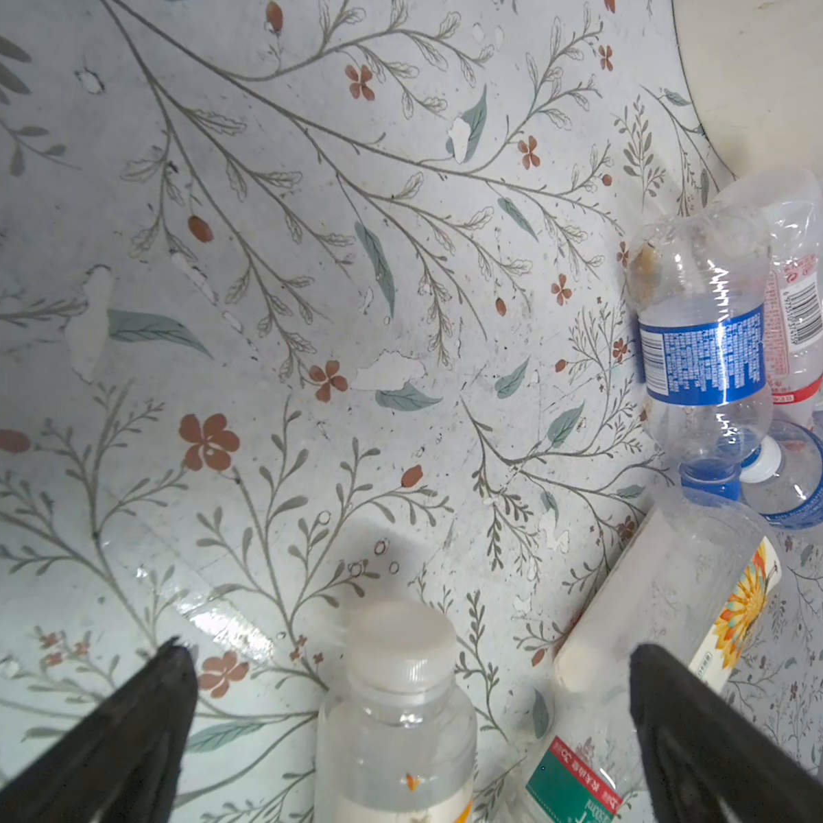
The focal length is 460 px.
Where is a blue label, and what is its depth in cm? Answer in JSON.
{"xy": [705, 367], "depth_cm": 23.3}
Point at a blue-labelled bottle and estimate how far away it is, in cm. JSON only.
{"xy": [696, 278], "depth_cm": 23.4}
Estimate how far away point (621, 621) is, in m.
0.27
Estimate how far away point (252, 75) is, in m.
0.15
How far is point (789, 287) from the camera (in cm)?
26.1
